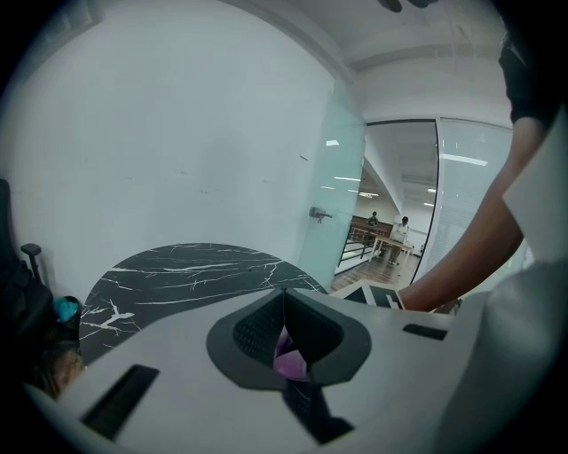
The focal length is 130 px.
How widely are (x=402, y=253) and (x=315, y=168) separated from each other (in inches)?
210.79

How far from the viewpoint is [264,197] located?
2.849 ft

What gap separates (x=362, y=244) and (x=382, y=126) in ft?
11.408

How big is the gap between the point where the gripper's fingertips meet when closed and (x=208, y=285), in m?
0.397

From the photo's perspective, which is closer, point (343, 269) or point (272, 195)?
point (272, 195)

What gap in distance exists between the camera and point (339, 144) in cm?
114.2

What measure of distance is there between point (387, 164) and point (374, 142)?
3.408ft

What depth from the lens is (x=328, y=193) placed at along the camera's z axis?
121.4 centimetres

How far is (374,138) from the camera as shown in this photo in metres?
1.822

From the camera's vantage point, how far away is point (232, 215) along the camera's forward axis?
2.530 feet

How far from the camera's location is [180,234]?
2.006 feet

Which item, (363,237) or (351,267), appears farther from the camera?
(363,237)

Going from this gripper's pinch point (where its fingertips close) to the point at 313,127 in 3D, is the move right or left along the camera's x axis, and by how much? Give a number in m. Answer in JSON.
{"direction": "right", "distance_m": 0.240}

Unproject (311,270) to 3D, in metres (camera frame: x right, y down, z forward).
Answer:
(0.301, 0.476, 1.353)

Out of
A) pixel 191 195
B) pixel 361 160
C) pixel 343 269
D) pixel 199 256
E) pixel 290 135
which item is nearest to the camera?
pixel 199 256

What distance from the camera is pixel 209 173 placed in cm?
63.8

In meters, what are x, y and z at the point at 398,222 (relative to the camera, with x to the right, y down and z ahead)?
(4.029, -0.098, 3.823)

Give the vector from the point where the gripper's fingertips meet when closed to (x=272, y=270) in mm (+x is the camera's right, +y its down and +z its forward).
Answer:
(-60, 153, 482)

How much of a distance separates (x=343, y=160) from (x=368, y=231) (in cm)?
364.2

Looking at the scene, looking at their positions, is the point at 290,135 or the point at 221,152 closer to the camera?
the point at 221,152

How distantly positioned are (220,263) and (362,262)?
13.037 ft

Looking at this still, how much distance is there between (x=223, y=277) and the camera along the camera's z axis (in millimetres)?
442

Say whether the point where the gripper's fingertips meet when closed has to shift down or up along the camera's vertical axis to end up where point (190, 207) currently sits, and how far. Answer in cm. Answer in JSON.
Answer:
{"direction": "up", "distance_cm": 14.8}

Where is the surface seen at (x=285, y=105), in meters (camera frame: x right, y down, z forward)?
(0.014, -0.852, 0.761)

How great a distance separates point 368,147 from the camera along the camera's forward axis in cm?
191.9

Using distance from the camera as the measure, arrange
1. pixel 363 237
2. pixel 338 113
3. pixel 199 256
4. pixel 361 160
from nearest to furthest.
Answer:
pixel 199 256
pixel 338 113
pixel 361 160
pixel 363 237

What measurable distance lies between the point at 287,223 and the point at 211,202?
0.564 metres
